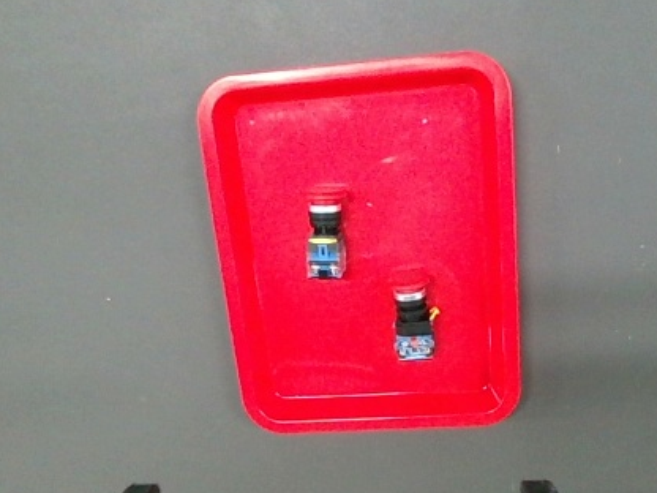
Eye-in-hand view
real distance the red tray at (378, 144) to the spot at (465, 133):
3.0 inches.
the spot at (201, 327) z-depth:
24.1 inches.
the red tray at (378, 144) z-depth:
21.5 inches.
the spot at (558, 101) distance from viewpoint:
20.2 inches.
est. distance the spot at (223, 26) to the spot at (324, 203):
6.9 inches.
